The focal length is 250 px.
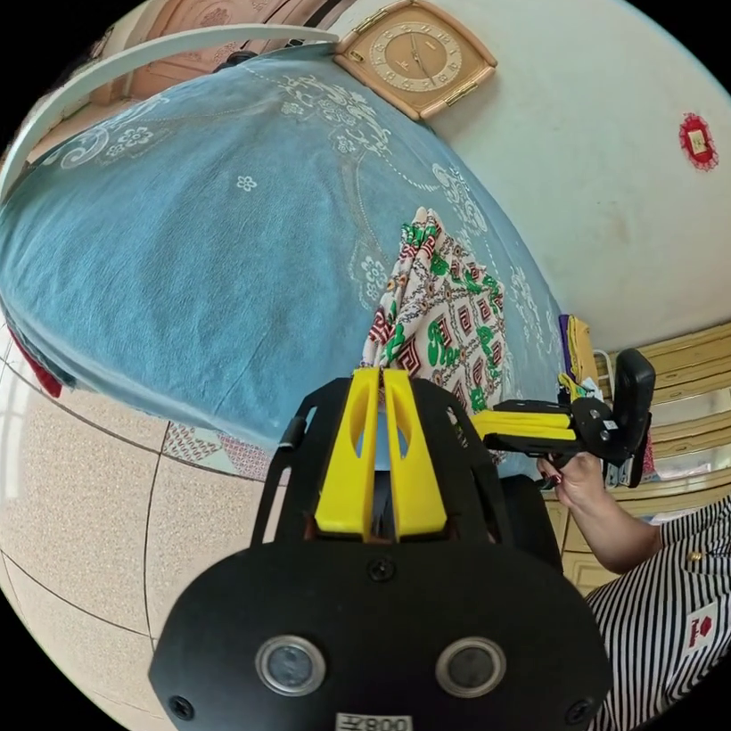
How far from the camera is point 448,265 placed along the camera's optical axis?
448 millimetres

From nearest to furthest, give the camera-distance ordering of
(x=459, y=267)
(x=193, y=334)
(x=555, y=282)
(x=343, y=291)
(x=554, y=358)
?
(x=193, y=334) → (x=343, y=291) → (x=459, y=267) → (x=554, y=358) → (x=555, y=282)

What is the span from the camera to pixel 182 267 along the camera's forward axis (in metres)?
0.19

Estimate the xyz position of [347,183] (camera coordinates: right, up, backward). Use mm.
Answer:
(-35, 311, -364)

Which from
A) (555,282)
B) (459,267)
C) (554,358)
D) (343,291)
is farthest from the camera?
(555,282)

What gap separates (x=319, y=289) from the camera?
0.28 metres

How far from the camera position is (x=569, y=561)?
1.31m

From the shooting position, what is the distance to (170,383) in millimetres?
185

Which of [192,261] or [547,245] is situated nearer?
[192,261]

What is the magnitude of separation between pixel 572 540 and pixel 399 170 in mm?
2872

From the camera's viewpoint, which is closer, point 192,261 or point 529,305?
point 192,261

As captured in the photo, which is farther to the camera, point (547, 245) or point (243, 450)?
point (547, 245)

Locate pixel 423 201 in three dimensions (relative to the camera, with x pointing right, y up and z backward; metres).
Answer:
(0.135, 0.399, -0.522)

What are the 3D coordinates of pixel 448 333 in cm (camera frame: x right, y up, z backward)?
(13.5, 5.3, -39.1)

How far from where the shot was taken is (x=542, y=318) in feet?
3.34

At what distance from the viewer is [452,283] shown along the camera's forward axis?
1.435ft

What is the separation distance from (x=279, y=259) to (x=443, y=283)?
0.927 feet

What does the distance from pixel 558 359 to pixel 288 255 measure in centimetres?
139.3

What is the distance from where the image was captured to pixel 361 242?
347 millimetres

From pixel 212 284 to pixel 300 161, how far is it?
264mm

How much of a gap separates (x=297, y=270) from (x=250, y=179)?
15.0 centimetres

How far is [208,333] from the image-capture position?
0.662 feet

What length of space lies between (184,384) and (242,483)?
2.517 ft
